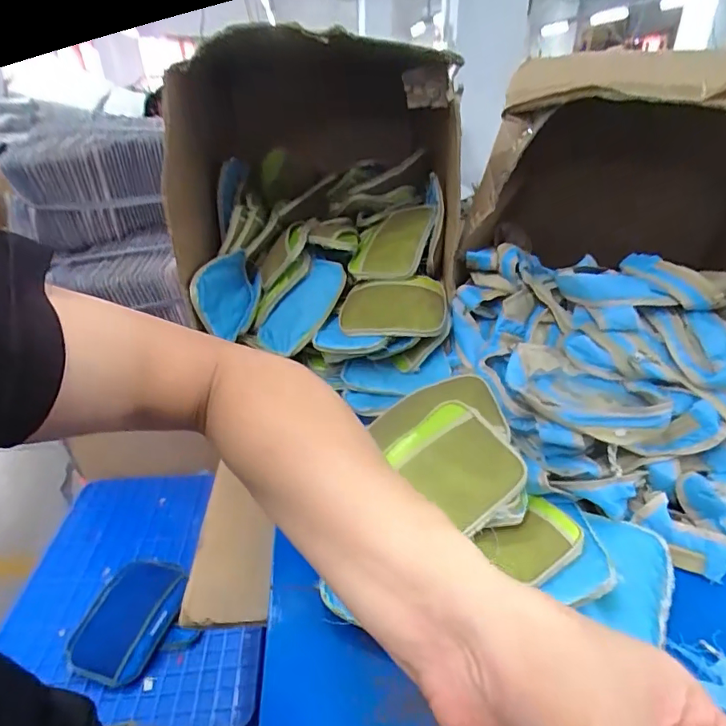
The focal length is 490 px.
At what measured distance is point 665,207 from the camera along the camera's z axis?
3.468 ft

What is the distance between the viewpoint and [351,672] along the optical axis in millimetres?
475

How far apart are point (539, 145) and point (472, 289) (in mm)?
289

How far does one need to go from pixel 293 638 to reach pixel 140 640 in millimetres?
465

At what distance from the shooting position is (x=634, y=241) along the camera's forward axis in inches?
45.43

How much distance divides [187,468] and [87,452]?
279mm

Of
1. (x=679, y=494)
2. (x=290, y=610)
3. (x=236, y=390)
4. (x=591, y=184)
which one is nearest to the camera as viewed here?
(x=236, y=390)

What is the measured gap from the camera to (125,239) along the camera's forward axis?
1194mm

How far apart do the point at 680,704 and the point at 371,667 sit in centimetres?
34.8

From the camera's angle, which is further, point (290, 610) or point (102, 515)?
point (102, 515)

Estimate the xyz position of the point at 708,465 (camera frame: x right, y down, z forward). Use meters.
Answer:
(0.470, 0.139, 0.666)

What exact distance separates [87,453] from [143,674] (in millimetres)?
738

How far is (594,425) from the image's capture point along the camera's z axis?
59.8 cm

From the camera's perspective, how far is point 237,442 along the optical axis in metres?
0.301

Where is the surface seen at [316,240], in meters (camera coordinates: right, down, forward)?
(-0.083, -0.221, 0.885)

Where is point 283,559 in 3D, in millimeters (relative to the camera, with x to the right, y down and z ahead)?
(-90, 222, 553)

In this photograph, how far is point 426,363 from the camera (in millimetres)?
841

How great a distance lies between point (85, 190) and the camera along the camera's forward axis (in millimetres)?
1142

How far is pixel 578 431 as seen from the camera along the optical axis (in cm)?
59.8

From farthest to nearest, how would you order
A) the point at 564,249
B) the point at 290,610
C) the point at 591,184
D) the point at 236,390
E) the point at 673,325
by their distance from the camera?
the point at 564,249 → the point at 591,184 → the point at 673,325 → the point at 290,610 → the point at 236,390

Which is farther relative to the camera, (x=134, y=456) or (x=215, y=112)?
(x=134, y=456)

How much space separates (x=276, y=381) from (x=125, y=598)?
0.798 metres

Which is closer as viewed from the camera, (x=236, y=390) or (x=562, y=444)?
(x=236, y=390)
